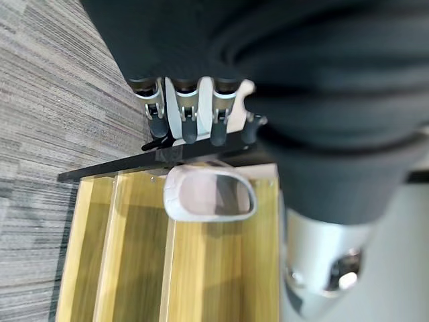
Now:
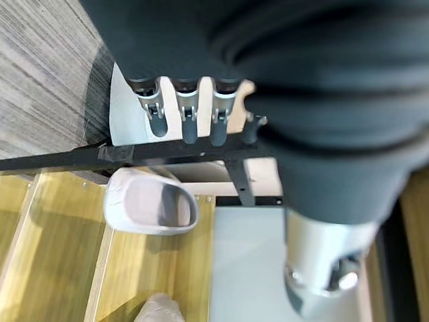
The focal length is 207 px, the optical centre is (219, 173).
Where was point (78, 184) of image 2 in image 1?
[148, 180]
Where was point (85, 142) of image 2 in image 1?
[151, 138]
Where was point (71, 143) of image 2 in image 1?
[140, 141]
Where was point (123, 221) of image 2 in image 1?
[181, 213]
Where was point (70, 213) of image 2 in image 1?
[145, 204]
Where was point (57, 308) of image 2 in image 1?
[145, 281]
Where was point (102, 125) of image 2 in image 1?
hidden
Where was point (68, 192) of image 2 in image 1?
[141, 187]
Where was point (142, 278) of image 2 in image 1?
[206, 261]
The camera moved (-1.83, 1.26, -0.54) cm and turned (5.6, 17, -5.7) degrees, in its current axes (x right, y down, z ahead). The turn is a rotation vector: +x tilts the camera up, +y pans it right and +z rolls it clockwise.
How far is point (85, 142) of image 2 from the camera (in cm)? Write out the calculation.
In image 1: (151, 138)
Lens distortion: small
With the camera's turn undone = (151, 138) rotated by (-5.6, -17, 5.7) degrees = (79, 144)
Parallax in x = 79 − 85 = -6 px, too small to triangulate
Depth ≈ 68.4 cm
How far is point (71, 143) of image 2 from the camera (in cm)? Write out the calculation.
In image 1: (140, 141)
Lens distortion: small
With the camera's turn undone = (140, 141) rotated by (-5.6, -17, 5.7) degrees = (63, 145)
Parallax in x = 63 − 71 = -8 px, too small to triangulate
Depth ≈ 64.1 cm
